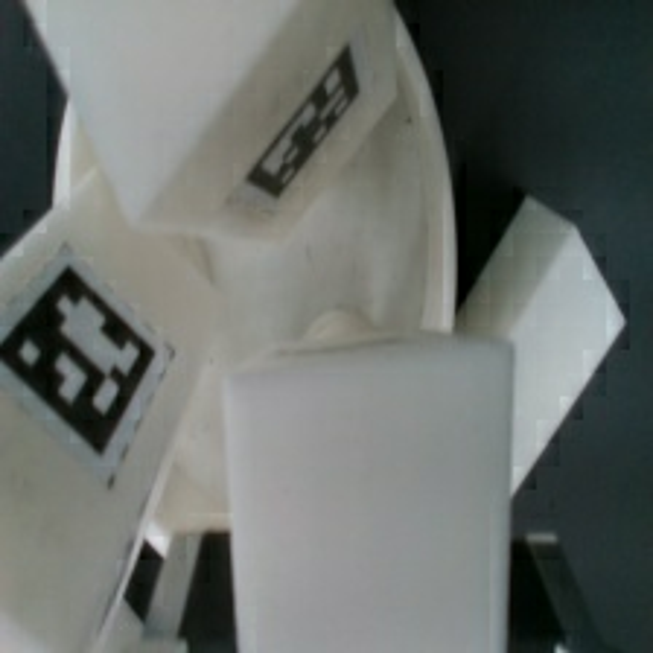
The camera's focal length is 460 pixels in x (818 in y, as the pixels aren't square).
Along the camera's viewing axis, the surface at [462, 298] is 0.148 metres out.
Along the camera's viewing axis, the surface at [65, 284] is 0.092 metres out.
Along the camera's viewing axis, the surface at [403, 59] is 0.112 metres out.
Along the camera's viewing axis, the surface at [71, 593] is 0.069 metres out.
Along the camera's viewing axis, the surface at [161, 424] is 0.094 metres out.
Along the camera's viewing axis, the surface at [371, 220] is 0.138 metres out.
